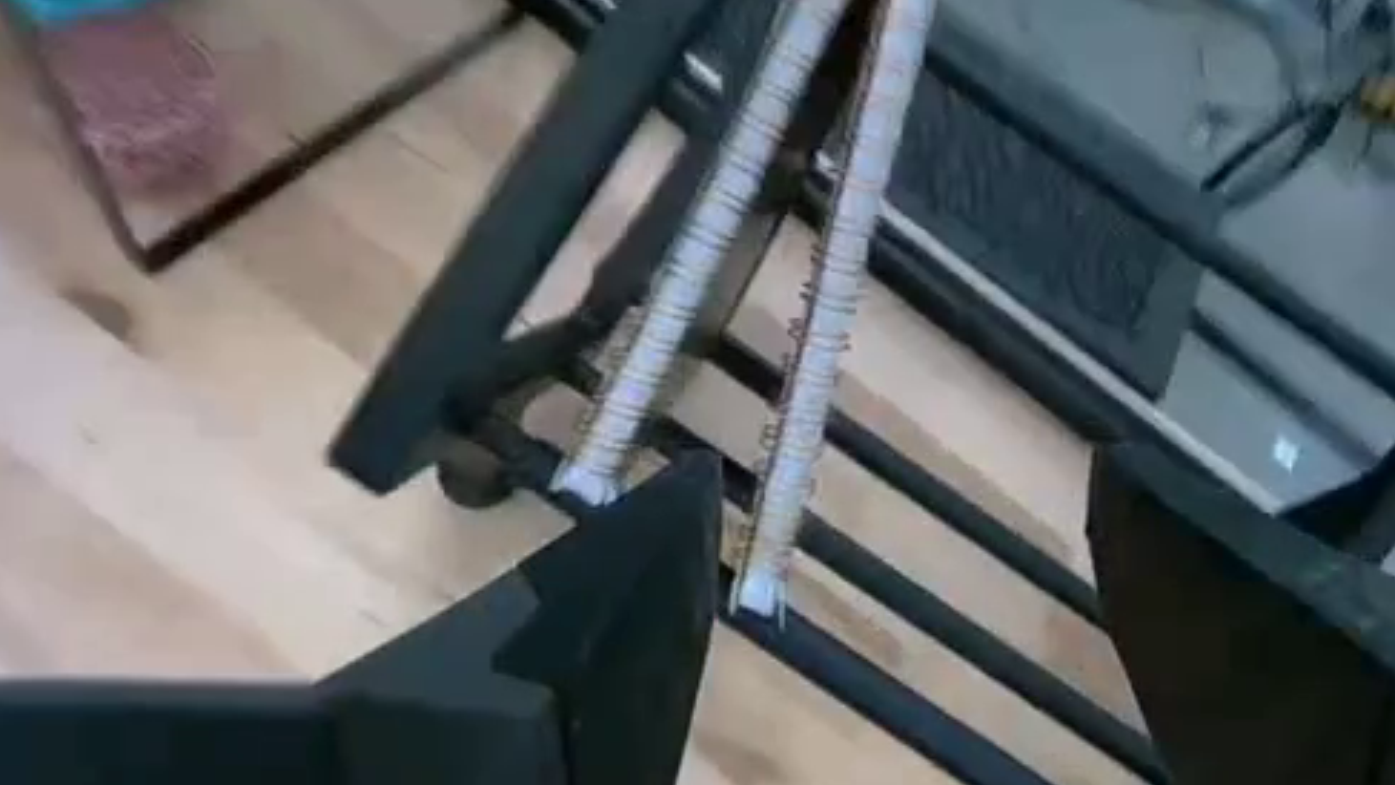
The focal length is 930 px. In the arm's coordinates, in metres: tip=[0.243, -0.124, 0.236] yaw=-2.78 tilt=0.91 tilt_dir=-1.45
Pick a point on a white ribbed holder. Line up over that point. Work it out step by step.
White ribbed holder: at (903, 21)
Spot straight below the gripper: (626, 723)
Offset right in the picture ≈ 0.016 m
Offset up in the picture ≈ 0.110 m
Picture right, in the arm's axes = (cos(yaw), sin(yaw)) = (cos(-2.78), sin(-2.78)) = (-0.935, -0.354)
Picture up, in the arm's axes = (-sin(yaw), cos(yaw)) = (0.354, -0.935)
Move = offset right · picture right + offset up · picture up = 0.016 · (-0.935, -0.354) + 0.110 · (0.354, -0.935) = (0.024, -0.109) m
Goal = tip + move = (0.243, -0.124) + (0.024, -0.109) = (0.267, -0.233) m
Distance to move = √(0.024² + (-0.109)²) = 0.112 m
Lined up before the move (within 0.02 m)? 0.112 ≥ 0.02, so no
